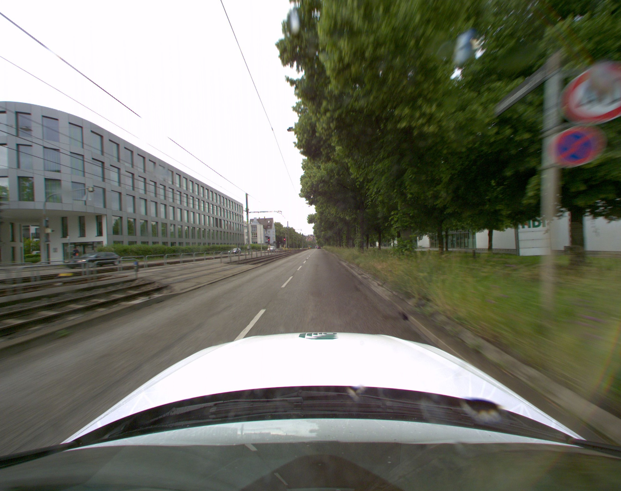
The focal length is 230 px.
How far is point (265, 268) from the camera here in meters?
15.7

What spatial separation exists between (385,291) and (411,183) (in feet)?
11.6

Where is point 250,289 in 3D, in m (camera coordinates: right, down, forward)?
(-2.25, 1.54, 8.08)

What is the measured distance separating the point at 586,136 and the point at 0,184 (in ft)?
147

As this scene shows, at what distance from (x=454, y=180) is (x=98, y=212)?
39904mm

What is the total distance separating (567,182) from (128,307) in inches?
463

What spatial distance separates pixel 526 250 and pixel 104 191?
165ft

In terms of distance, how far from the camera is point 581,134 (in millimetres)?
2586

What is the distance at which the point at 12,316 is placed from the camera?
5.56 metres

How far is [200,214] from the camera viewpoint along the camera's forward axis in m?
56.6

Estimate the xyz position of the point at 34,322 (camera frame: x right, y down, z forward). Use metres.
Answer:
(-5.78, 1.59, 4.79)

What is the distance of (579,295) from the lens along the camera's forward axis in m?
2.74

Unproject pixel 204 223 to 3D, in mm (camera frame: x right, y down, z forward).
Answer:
(-28136, -5187, 58919)

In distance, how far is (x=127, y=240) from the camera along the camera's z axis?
3473cm

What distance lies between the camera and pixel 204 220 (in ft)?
193

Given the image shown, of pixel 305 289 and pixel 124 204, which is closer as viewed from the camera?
pixel 305 289

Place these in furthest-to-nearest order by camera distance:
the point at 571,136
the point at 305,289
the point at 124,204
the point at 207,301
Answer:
the point at 124,204 → the point at 305,289 → the point at 207,301 → the point at 571,136

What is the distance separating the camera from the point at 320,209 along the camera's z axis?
30.6 meters

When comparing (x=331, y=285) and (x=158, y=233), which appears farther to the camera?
(x=158, y=233)

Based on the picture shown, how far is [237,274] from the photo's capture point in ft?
41.6

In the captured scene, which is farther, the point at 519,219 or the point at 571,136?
the point at 519,219

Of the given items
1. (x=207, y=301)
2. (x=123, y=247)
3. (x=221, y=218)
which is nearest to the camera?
(x=207, y=301)

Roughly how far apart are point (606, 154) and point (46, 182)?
142 ft
